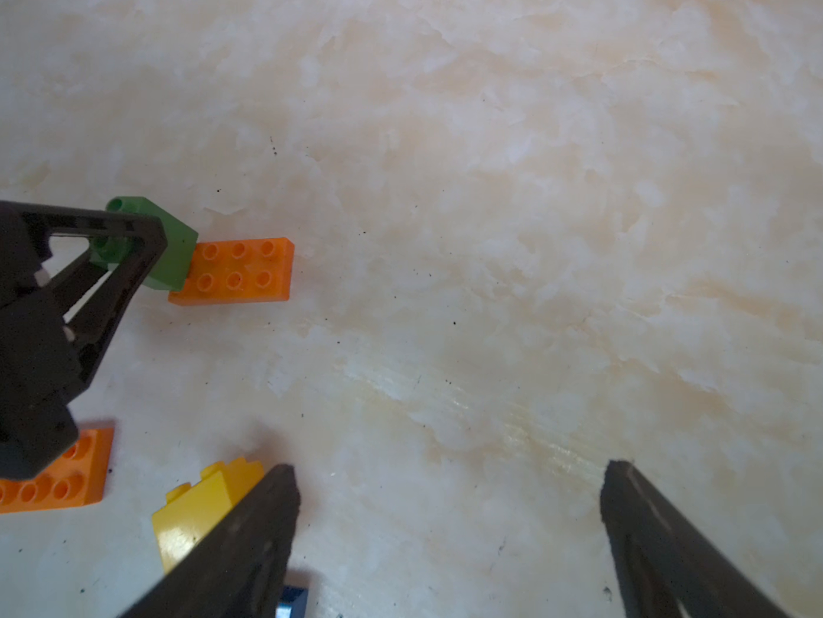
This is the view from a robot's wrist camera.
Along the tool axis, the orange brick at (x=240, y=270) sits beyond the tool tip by 5 in.
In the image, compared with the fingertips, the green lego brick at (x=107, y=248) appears higher.
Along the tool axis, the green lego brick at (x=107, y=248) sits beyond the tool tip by 3 in.
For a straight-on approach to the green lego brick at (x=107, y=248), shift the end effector 6 in to the left and 1 in up.
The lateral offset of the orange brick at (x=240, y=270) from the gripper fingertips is 4 in to the left.
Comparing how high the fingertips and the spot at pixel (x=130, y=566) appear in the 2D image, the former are higher.
